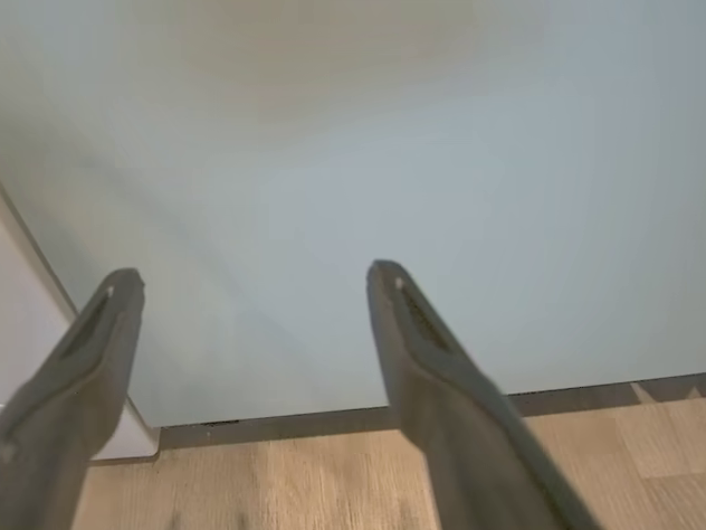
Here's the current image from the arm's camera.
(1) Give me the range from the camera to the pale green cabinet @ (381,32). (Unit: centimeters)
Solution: 20.2
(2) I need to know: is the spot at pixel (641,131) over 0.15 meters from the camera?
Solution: Yes.
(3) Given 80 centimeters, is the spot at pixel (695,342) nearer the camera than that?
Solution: Yes.
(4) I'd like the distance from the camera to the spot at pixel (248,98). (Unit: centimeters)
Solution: 21.3
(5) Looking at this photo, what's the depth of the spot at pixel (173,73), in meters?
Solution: 0.199
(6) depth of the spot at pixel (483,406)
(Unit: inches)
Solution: 3.2
